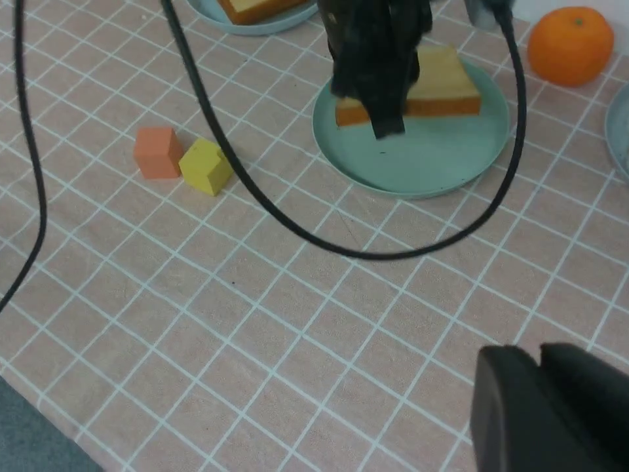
How far away does the mint-green plate seen at (415,163) sit from the point where this was shot? A rough figure will do. -> About 57cm.
If I'm looking through this camera, how far away is the tablecloth seen at (253,314)? A rough figure will do. -> About 50cm.
Which of these two is further from the camera: the surface at (366,400), the surface at (549,109)? -> The surface at (549,109).
I want to know how far the surface at (400,407) is from the camera. A rough figure will do. -> About 46cm.
